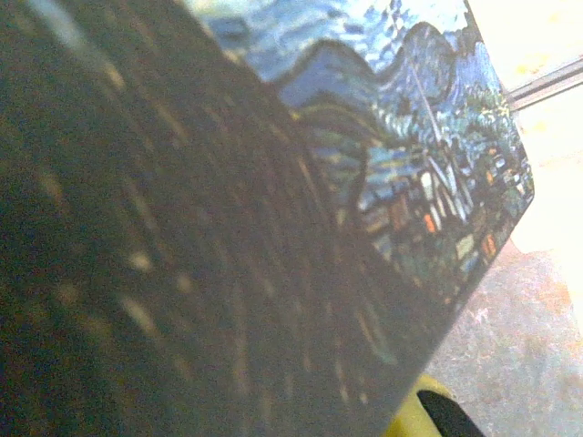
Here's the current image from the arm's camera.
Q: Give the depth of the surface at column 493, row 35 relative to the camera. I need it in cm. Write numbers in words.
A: Fifty-two centimetres
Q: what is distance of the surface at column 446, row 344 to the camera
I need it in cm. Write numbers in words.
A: Twenty centimetres
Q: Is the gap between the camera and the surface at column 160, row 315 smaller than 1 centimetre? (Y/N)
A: N
